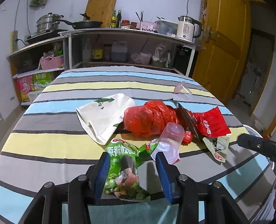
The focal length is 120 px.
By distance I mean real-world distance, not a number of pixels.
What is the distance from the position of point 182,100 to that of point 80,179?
0.300 meters

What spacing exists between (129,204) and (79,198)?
0.067 m

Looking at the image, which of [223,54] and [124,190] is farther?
[223,54]

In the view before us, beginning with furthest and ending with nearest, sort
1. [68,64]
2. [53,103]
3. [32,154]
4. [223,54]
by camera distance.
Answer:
[223,54] → [68,64] → [53,103] → [32,154]

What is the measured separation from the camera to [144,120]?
5.87 inches

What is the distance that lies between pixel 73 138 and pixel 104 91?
16.2 cm

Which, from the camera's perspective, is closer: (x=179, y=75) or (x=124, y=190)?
(x=124, y=190)

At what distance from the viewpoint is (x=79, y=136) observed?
15.9 cm

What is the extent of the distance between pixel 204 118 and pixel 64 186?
0.249 meters

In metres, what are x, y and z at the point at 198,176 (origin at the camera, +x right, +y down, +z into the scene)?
(0.083, 0.084, 0.129)

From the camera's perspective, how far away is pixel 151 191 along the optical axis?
0.354 ft

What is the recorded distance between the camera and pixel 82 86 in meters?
0.298

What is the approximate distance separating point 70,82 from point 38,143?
24.0 centimetres

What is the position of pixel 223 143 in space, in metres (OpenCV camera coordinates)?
(0.168, 0.056, 0.182)

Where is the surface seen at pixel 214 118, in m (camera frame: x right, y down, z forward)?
(0.152, 0.009, 0.202)

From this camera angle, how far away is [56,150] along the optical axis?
0.130 m

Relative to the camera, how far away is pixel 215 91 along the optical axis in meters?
1.227

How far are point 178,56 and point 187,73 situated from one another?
34.6 centimetres

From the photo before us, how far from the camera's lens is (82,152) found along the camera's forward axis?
0.449 ft

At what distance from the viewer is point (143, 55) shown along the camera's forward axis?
3.676 ft

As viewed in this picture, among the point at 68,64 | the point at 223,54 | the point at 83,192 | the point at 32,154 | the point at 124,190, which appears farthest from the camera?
the point at 223,54

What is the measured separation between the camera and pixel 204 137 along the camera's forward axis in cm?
17.1
